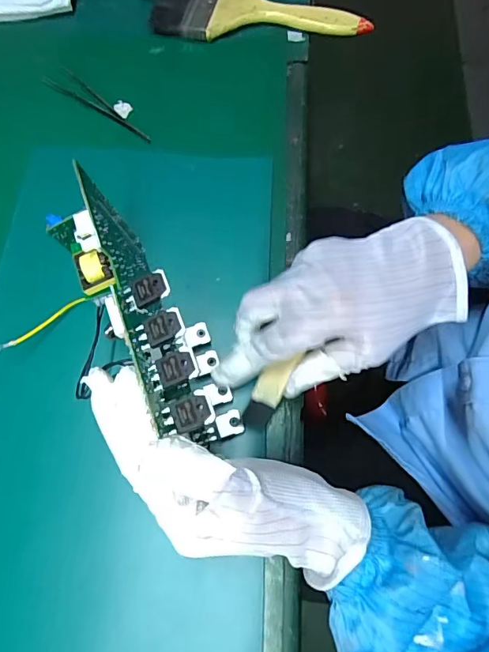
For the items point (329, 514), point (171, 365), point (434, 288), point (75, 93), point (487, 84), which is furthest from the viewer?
point (487, 84)

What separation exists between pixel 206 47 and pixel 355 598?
472 millimetres

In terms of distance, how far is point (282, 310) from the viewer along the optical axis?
0.297 metres

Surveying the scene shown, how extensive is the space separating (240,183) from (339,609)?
30.9cm

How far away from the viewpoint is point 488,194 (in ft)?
1.003

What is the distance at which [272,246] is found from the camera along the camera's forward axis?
37.3 cm

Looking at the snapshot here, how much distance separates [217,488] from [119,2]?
50.0 centimetres

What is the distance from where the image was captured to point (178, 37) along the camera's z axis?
44.3cm

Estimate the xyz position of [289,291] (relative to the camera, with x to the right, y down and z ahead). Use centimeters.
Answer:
(2.7, -2.3, 29.5)

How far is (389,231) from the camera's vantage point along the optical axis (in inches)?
12.92

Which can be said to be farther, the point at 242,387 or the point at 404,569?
the point at 242,387

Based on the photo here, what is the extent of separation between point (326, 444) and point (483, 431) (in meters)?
0.387

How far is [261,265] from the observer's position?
0.369 m

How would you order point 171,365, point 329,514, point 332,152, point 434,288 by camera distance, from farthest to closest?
point 332,152 > point 434,288 > point 329,514 > point 171,365

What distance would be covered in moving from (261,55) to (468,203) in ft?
0.857

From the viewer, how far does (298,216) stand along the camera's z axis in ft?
1.256

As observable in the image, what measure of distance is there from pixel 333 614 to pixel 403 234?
9.37 inches

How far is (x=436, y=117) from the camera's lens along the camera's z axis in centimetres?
193.1

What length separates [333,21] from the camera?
0.437m

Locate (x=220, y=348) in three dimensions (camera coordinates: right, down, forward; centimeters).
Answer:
(-1.9, 1.6, 33.8)

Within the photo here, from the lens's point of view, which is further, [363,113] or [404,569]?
[363,113]

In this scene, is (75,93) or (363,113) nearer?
(75,93)

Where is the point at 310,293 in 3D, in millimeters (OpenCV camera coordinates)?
(39, -21, 289)
